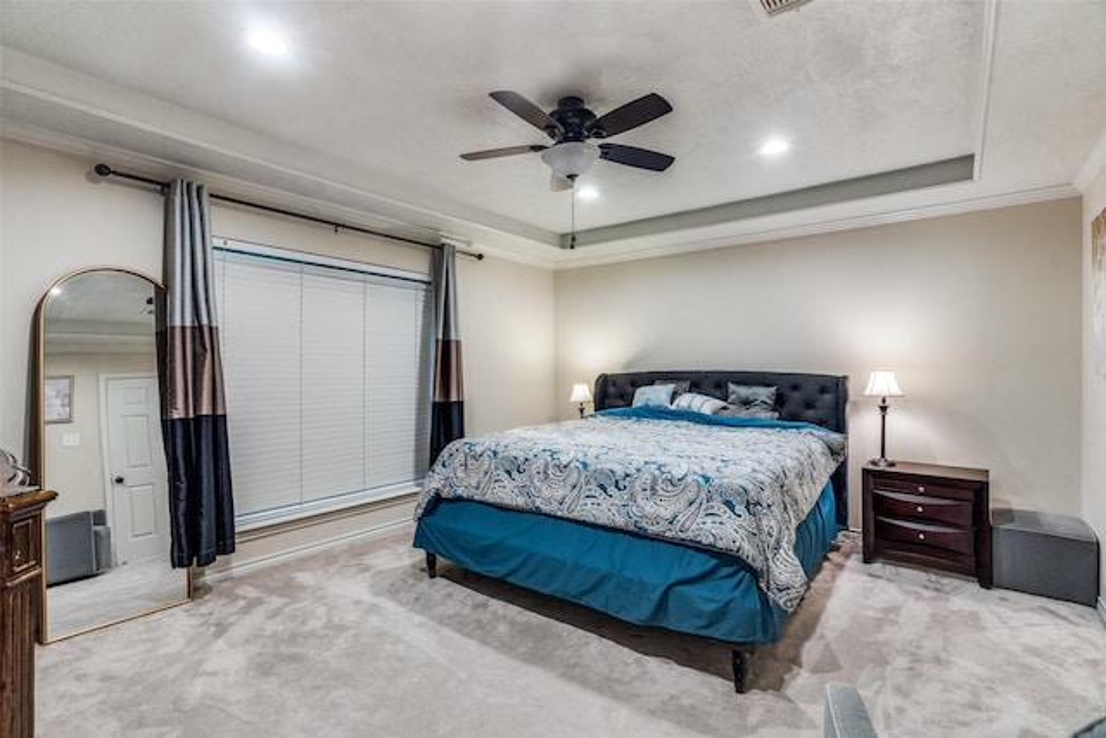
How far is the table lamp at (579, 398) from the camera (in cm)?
514.1
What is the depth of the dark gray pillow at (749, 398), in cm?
422.5
